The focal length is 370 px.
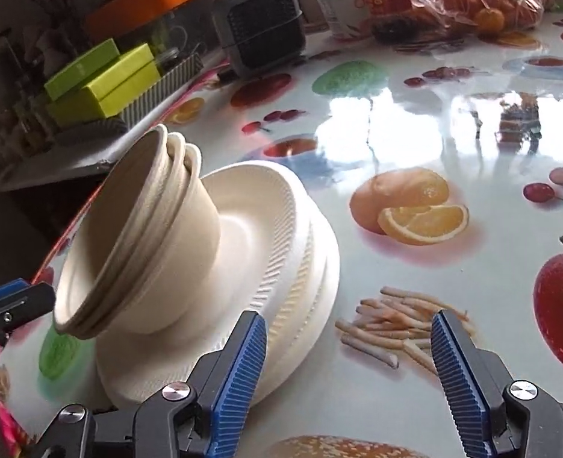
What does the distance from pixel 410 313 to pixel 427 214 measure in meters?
0.070

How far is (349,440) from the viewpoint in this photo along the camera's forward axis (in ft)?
0.461

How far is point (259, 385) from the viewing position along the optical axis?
0.157 metres

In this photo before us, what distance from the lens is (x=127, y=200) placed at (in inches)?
8.51

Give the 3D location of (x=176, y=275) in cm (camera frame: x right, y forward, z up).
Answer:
(-5.0, 17.1, -2.2)

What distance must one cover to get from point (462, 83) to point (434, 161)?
12.9 centimetres

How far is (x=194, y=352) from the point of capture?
0.611ft

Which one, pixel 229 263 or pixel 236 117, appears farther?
pixel 236 117

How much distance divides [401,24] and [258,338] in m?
0.461

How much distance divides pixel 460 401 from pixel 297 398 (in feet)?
0.330

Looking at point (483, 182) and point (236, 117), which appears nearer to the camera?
point (483, 182)

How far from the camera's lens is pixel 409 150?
0.857ft

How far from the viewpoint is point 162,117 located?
525 mm

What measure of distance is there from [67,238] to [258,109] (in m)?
0.269

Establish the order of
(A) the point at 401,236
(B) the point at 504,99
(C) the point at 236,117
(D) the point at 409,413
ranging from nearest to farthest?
(D) the point at 409,413, (A) the point at 401,236, (B) the point at 504,99, (C) the point at 236,117

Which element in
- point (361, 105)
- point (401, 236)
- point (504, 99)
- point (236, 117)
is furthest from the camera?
point (236, 117)

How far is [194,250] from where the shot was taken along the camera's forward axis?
0.176 m

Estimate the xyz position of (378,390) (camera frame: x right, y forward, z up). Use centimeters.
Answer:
(4.1, 15.2, -7.3)

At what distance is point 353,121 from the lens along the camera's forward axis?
31.8cm

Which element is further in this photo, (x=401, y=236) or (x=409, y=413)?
(x=401, y=236)

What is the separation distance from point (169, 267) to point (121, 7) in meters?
0.726

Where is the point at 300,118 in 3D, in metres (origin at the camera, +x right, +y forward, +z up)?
(0.017, 0.357, 0.109)

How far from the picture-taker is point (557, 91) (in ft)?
0.814
